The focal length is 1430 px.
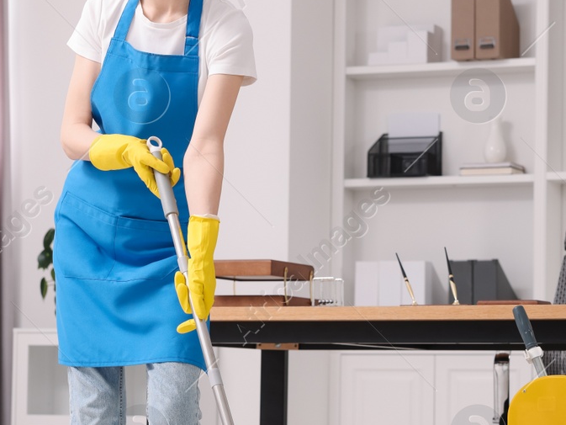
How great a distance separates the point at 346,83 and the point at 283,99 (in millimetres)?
443

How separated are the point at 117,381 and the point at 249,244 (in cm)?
228

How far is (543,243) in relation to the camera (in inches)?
192

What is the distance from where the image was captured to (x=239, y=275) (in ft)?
10.9

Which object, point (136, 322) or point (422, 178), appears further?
point (422, 178)

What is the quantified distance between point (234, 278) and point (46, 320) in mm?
1903

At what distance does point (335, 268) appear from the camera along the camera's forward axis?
5.16m

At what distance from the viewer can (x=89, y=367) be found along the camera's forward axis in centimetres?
253

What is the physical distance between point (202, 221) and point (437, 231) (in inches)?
115

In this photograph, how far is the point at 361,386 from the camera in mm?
5008

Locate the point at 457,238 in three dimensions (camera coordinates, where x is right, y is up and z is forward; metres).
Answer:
(0.64, -0.10, 5.20)

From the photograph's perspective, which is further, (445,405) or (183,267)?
(445,405)

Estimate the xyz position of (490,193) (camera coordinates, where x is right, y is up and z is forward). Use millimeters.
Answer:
(755, 70, 5176)

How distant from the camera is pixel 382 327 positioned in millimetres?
2974

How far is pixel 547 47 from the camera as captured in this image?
196 inches

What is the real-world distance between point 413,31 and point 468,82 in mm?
269

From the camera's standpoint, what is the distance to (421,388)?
16.1ft

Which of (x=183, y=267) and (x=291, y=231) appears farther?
(x=291, y=231)

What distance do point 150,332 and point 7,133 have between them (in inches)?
111

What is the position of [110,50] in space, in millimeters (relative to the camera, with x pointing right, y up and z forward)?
(-307, 288, 2558)

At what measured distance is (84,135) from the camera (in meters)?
2.49
